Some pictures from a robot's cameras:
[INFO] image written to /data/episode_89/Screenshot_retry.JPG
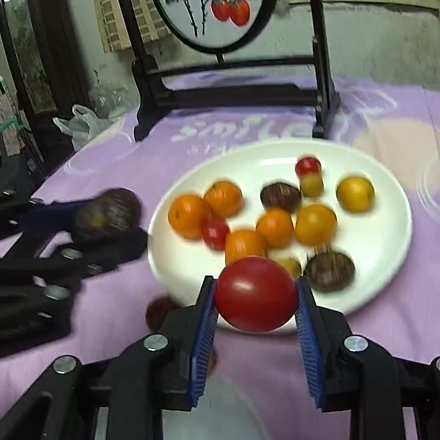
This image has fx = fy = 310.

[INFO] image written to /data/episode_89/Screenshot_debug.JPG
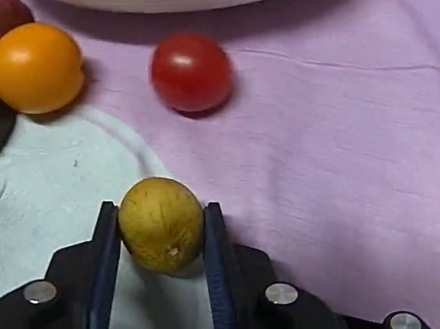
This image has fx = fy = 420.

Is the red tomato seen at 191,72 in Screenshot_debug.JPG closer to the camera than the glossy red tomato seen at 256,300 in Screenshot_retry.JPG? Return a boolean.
False
